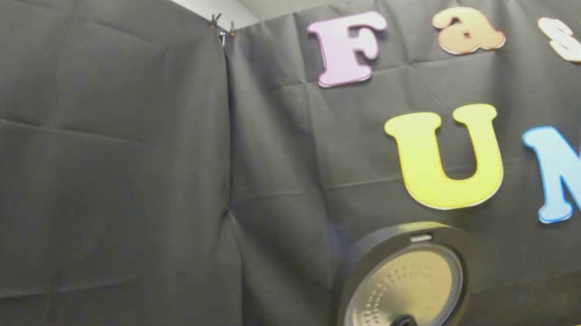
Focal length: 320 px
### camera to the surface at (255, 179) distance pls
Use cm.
99.8

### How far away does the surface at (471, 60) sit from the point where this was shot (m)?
0.864

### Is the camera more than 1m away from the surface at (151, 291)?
No

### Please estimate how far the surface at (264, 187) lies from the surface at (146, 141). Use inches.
15.7

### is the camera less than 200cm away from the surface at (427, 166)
Yes

